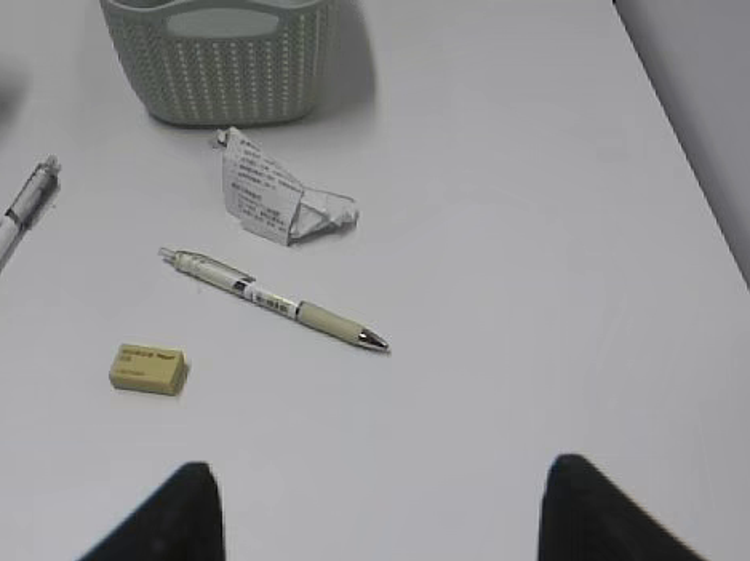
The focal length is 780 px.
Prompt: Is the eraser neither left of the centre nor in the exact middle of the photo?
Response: No

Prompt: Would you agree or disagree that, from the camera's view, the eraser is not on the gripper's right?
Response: Agree

